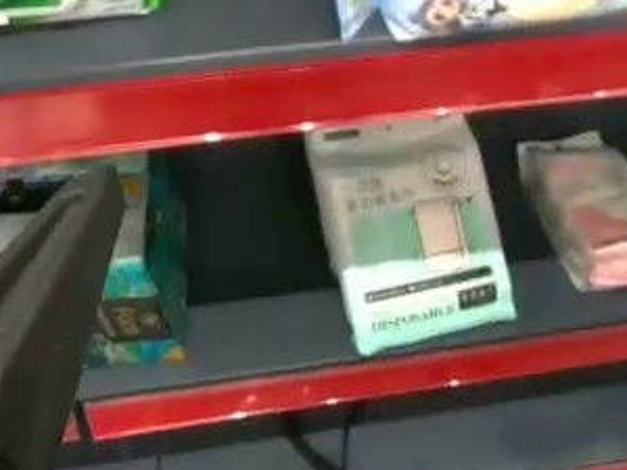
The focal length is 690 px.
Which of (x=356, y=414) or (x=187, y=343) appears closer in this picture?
(x=187, y=343)

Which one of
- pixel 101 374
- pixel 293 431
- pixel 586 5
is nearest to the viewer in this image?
pixel 586 5

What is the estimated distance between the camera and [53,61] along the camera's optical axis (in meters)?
0.38

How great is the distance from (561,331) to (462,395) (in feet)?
1.15

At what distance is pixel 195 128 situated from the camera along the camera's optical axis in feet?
1.27

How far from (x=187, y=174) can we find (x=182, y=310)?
20.2 centimetres

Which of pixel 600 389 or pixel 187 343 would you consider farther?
pixel 600 389

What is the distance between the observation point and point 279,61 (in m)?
0.38

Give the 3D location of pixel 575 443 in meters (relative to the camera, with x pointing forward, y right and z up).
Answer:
(0.998, 0.389, -0.308)

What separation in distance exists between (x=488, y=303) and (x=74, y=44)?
1.564ft

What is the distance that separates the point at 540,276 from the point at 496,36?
426mm

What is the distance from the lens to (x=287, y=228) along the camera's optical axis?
2.577 feet

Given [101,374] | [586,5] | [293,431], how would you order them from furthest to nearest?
1. [293,431]
2. [101,374]
3. [586,5]

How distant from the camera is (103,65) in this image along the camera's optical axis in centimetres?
37.5

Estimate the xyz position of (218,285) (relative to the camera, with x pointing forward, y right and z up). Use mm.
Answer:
(743, -99, -54)

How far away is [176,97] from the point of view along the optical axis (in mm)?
376

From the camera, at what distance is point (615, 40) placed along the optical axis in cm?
38.6

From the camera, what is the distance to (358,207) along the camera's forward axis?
68.5 centimetres

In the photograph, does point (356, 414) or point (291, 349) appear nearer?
point (291, 349)

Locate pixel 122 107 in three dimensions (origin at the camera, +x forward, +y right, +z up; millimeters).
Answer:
(375, -102, 69)

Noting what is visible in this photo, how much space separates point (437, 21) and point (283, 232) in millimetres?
442

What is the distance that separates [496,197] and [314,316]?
0.864ft

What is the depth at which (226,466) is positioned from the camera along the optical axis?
0.96 metres
